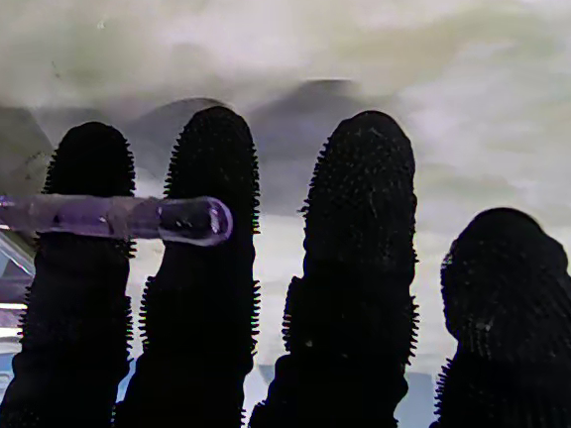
- Please tell me the depth of pixel (164, 122) as seen from the camera. [mm]
- 126 mm
- How far back from the lens is pixel (538, 114) in mm?
- 134 mm
- What's the z-distance of pixel (449, 14) from the camera in mm?
- 103 mm
- What is the Euclidean distance between pixel (145, 138) and pixel (23, 23) in mm?
- 43 mm
- For this image, is pixel (23, 23) less than 220 mm away from the camera? Return a boolean.
- true
